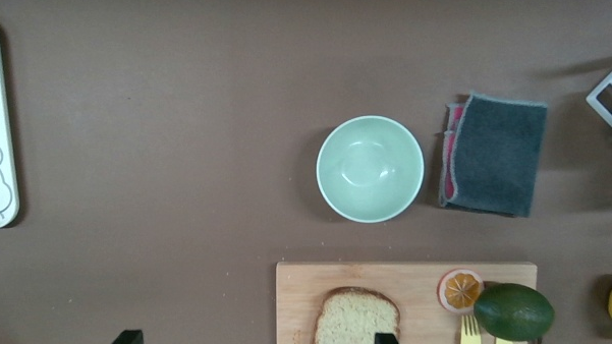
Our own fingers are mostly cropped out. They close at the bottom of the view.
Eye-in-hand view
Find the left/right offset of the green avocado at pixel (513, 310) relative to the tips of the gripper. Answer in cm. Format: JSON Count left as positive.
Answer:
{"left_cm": -26.7}
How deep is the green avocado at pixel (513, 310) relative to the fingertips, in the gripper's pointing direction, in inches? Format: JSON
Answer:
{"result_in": 10.4}
